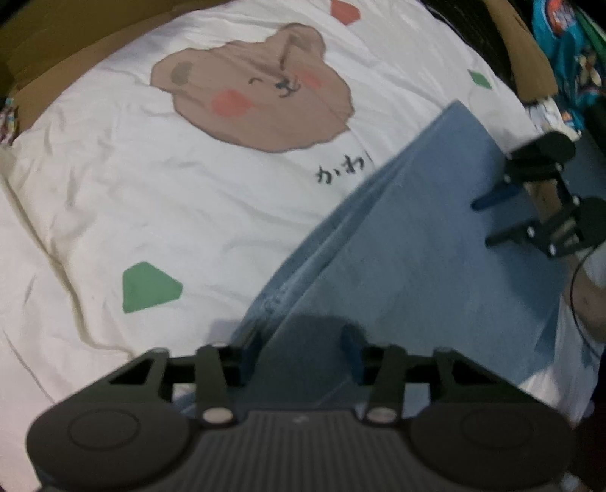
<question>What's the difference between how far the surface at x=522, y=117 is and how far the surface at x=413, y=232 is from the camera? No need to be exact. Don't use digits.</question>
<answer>Nine centimetres</answer>
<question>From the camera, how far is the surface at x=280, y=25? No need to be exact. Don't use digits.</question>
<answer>Twenty-four centimetres</answer>
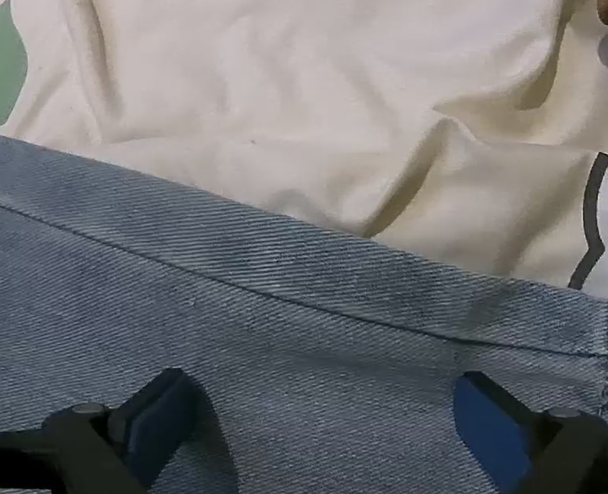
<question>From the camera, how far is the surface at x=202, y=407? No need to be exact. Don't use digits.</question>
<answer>Fifteen centimetres</answer>
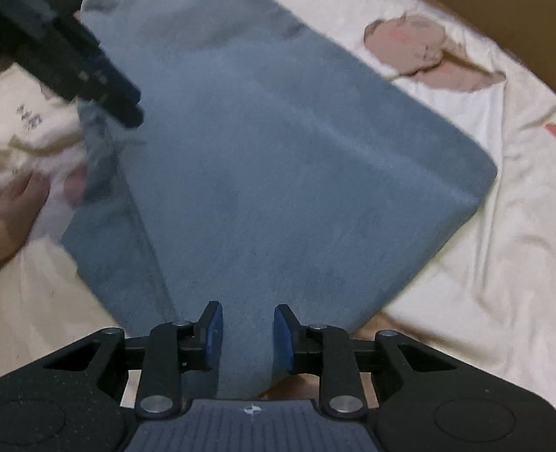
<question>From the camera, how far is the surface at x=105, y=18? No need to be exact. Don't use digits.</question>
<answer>Thirty-two centimetres</answer>
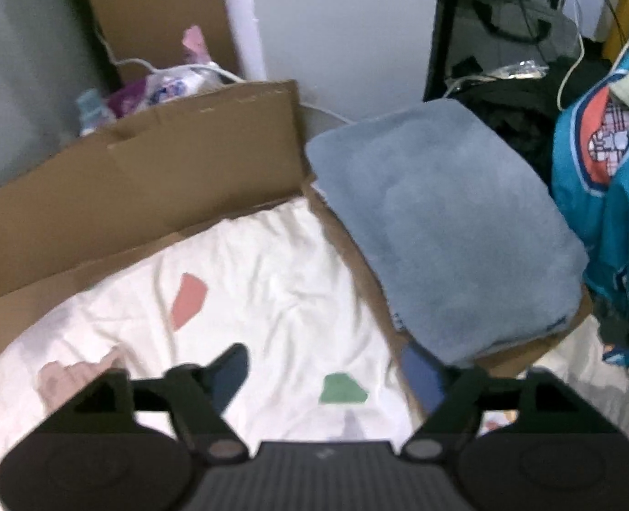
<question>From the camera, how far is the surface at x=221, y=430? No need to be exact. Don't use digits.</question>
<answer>Six centimetres</answer>
